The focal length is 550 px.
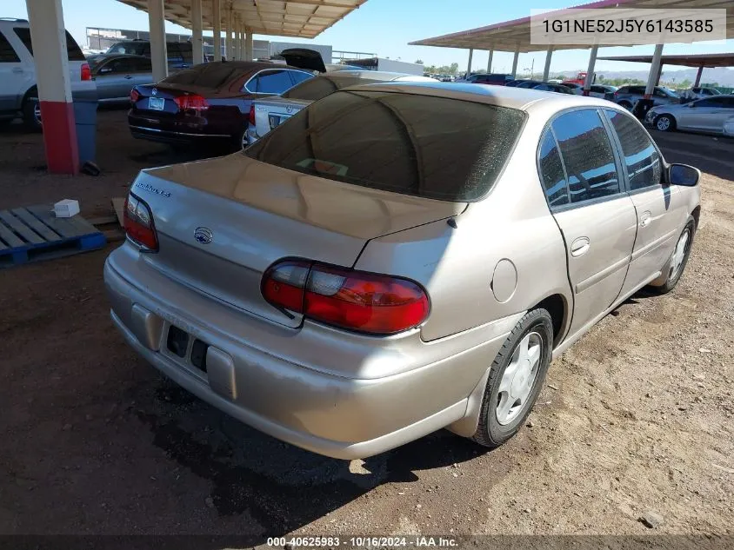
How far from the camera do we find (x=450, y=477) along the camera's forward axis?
248cm

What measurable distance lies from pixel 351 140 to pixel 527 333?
125 centimetres

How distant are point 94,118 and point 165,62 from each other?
642 centimetres

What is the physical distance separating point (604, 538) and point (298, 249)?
1.68m

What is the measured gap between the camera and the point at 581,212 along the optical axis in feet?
8.82

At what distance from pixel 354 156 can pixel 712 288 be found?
4.14m

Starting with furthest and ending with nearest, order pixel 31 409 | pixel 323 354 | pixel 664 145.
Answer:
pixel 664 145 → pixel 31 409 → pixel 323 354

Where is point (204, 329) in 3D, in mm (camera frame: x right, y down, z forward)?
(-605, 204, 2060)

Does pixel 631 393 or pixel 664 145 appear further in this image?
pixel 664 145

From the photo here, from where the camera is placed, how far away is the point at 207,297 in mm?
2167

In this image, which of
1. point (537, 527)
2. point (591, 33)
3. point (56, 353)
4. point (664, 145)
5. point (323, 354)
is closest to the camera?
point (323, 354)

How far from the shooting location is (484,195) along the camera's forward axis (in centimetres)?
223

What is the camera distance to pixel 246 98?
8.34 m

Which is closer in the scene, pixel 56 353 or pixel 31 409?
pixel 31 409

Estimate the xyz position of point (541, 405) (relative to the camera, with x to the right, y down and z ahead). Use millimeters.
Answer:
(973, 728, 3085)

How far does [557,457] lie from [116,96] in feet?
48.0

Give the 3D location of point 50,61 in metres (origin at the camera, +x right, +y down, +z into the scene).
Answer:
(-3.98, -2.70, 6.96)

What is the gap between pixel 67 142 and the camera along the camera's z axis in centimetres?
727

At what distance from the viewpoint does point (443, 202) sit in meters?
2.22

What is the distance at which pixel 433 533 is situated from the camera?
7.13ft

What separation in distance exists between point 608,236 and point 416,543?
1829 millimetres

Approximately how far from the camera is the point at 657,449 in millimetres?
2779

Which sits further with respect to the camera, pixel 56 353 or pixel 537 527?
pixel 56 353
